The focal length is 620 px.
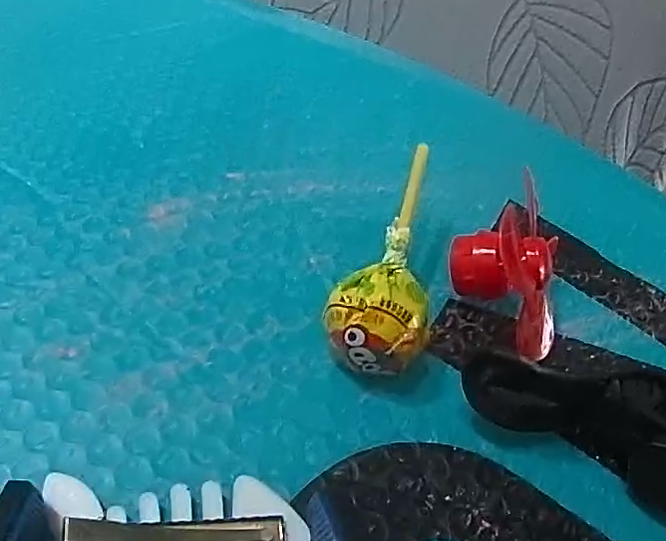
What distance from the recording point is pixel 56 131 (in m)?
0.204

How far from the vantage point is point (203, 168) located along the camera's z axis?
0.201 m

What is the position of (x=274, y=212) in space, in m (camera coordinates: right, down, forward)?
(-0.018, -0.018, 0.192)

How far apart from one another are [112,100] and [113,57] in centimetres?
3.8

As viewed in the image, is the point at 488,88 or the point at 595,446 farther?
the point at 488,88

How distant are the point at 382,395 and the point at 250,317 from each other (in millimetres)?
40

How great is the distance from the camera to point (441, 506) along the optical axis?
133 mm

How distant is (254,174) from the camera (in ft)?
0.669

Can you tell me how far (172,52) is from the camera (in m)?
0.256

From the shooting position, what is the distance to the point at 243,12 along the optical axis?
0.294 metres

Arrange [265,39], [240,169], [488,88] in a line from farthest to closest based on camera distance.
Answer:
[488,88] → [265,39] → [240,169]

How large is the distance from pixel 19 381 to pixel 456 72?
0.333m

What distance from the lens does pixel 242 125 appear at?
224 mm

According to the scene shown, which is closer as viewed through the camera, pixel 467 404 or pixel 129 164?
pixel 467 404

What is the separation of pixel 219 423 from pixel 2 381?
5.4 centimetres

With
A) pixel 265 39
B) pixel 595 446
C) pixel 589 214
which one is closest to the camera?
pixel 595 446

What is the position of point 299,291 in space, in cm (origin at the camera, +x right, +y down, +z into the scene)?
(-0.9, 0.6, 17.1)

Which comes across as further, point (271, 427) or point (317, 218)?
point (317, 218)

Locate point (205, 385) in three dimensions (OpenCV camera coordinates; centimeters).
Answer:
(-3.0, 2.7, 14.2)

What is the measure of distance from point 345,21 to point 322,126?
20.1 centimetres

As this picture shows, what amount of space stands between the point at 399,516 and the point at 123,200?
0.124 m

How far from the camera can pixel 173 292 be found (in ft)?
0.528

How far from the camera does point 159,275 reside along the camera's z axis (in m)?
0.164
